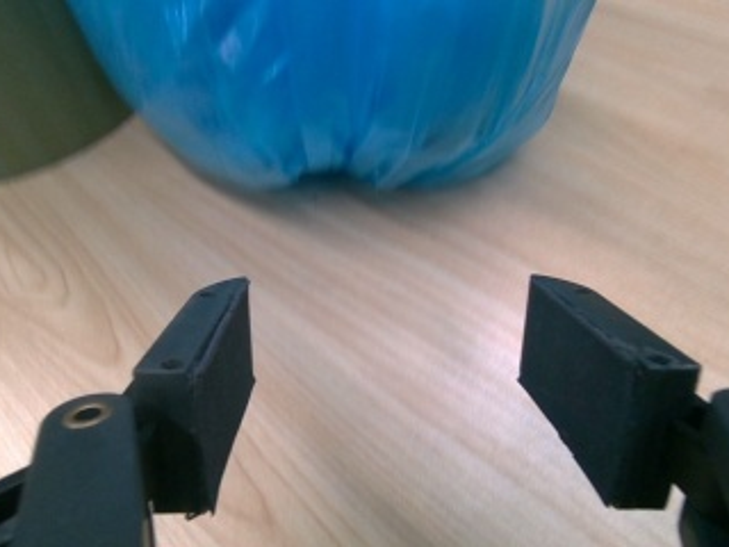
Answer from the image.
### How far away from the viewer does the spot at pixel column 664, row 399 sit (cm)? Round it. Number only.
7

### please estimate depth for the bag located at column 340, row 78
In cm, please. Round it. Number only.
15

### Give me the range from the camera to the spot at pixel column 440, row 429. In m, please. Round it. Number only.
0.16

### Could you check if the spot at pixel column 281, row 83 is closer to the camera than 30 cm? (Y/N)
Y

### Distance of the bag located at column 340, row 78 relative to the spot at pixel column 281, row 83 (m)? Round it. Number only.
0.02

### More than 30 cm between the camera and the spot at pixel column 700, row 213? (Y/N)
N

